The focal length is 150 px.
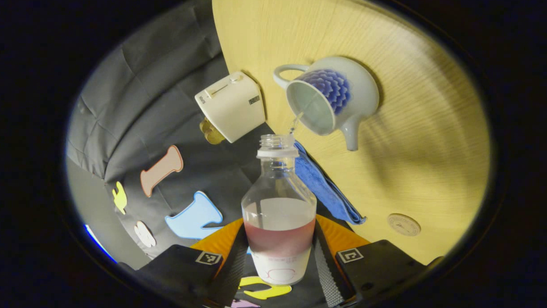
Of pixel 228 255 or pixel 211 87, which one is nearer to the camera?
pixel 228 255

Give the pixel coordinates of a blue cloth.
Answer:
(322, 187)

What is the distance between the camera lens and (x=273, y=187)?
4.00 inches

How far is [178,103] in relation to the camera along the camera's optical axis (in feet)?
1.627

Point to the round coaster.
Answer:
(404, 224)

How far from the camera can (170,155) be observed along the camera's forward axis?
50.6 centimetres

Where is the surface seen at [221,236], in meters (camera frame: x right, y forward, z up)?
(-0.044, 0.096, -0.079)

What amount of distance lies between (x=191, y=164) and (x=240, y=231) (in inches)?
19.23

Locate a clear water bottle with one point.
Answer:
(279, 203)

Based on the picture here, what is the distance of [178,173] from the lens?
48.7cm

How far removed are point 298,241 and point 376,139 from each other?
177 mm

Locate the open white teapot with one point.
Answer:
(351, 89)

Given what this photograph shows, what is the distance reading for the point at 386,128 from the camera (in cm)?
13.7

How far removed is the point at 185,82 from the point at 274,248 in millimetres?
620

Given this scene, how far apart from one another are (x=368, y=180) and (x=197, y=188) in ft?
1.793

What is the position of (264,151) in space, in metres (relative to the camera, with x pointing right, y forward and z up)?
(-0.007, 0.106, 0.002)

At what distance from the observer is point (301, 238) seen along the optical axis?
9.5 cm

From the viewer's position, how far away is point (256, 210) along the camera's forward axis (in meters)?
0.096

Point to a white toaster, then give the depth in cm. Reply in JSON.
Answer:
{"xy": [228, 105], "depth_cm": 30.9}

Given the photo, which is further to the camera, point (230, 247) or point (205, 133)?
point (205, 133)

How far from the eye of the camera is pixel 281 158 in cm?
10.6

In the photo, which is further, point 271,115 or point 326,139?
point 271,115
